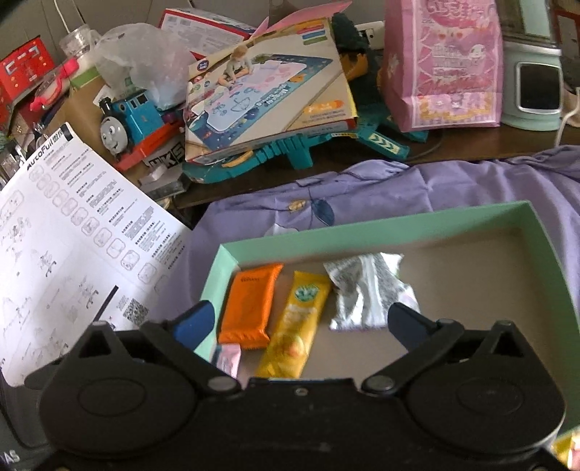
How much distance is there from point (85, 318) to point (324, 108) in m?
0.579

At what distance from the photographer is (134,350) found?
0.072 meters

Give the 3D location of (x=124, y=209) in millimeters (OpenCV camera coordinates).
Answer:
(-397, -67, 515)

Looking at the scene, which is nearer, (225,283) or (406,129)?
(225,283)

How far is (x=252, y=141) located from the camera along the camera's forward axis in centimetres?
43.0

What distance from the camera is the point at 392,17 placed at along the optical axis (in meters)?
0.271

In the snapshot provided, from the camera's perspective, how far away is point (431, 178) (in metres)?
0.358

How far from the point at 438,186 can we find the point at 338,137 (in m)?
0.221

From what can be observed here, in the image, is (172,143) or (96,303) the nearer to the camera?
(96,303)

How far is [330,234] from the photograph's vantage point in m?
0.297

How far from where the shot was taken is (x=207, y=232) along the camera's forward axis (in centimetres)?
47.4

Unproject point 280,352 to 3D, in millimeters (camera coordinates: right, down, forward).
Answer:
(-20, 116, 257)

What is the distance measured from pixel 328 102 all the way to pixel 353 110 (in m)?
0.042

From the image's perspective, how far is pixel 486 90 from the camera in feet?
1.066

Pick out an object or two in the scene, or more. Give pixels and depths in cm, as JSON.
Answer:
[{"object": "mint-green box", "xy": [398, 223], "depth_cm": 27.1}, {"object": "orange packet", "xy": [249, 304], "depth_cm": 30.4}, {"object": "drawing-mat box", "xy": [268, 91], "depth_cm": 41.0}, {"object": "silver packet", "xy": [366, 290], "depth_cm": 25.8}, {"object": "pink packet", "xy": [228, 356], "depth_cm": 27.5}, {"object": "yellow CVT packet", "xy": [297, 322], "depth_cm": 27.7}]

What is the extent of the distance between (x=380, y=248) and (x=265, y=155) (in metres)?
0.269

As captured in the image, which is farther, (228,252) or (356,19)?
(356,19)

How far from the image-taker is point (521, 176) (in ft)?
0.967
